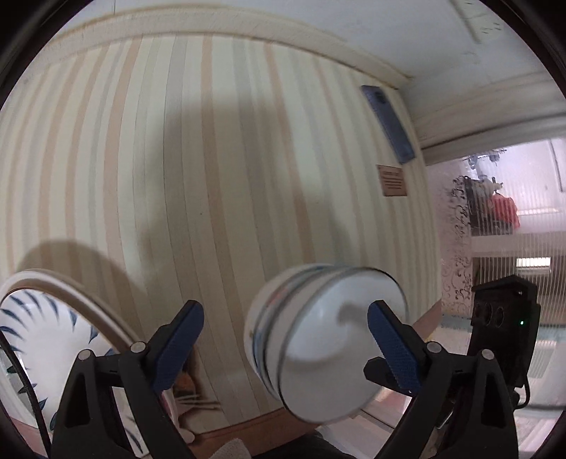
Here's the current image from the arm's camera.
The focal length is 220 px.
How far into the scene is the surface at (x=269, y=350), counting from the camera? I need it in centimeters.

about 10.8 centimeters

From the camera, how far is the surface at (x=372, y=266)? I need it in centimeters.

about 26.9 centimeters

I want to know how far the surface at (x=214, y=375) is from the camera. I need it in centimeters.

about 17.2 centimeters

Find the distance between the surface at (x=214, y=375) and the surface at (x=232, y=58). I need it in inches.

about 13.7 inches

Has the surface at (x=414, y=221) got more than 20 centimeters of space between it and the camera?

yes

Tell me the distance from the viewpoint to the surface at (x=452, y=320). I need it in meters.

about 0.442 meters

